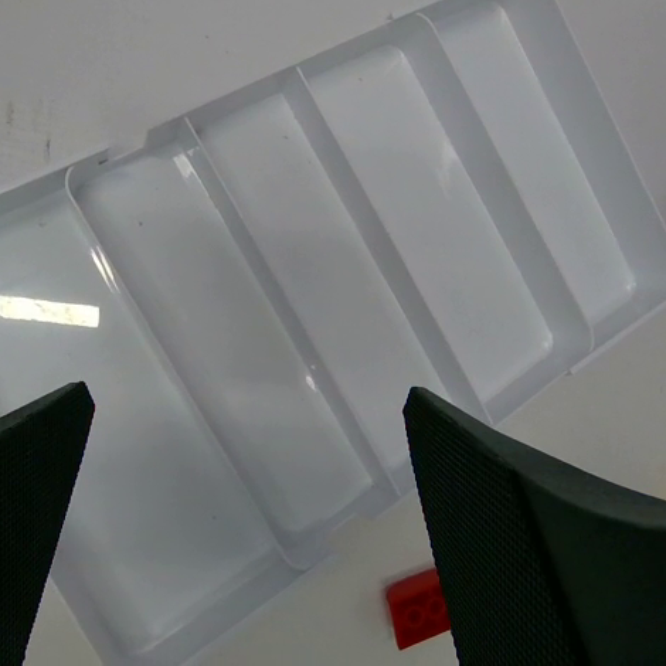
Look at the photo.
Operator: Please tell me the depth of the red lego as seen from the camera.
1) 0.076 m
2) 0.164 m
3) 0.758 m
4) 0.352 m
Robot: 4
